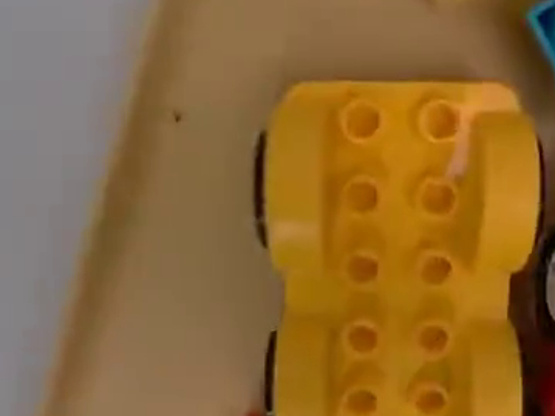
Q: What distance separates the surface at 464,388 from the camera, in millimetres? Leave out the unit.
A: 132
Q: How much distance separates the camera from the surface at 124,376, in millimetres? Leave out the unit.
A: 173
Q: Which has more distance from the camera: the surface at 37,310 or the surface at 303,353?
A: surface at 37,310
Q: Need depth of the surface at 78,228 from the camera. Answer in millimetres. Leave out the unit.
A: 168
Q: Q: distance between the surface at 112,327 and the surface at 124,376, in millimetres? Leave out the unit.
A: 15
